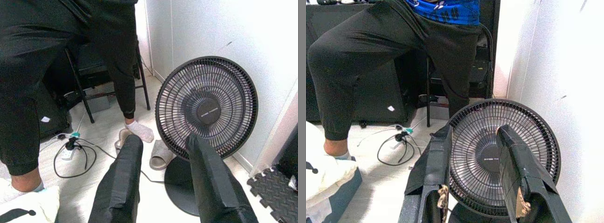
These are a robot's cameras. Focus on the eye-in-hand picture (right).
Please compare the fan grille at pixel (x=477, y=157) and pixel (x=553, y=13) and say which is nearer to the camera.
The fan grille at pixel (x=477, y=157).
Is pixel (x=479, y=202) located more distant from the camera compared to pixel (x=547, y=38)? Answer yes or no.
No.
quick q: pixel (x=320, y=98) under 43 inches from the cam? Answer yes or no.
Yes.
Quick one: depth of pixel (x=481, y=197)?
22.4 inches.
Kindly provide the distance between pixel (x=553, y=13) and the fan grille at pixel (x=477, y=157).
24.1 inches.
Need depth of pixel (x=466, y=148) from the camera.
22.4 inches.
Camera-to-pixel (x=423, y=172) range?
2.7 inches.
